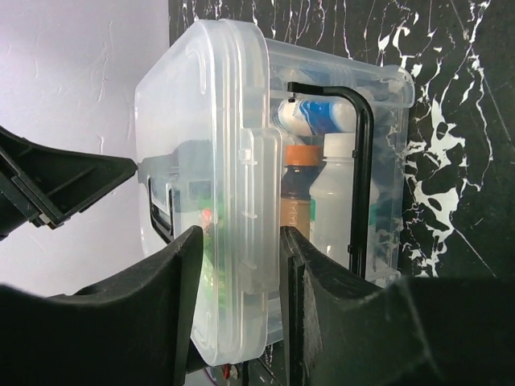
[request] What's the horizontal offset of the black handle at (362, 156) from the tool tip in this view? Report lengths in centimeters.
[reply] Right: 5.9 centimeters
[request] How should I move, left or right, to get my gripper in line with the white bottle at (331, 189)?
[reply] Right
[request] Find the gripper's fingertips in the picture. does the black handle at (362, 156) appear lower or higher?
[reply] Higher
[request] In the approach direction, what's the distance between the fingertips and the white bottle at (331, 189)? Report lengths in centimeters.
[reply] 3.7 centimeters
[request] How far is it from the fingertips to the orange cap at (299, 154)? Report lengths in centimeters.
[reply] 6.7 centimeters
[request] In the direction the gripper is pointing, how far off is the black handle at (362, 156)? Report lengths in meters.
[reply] 0.029 meters
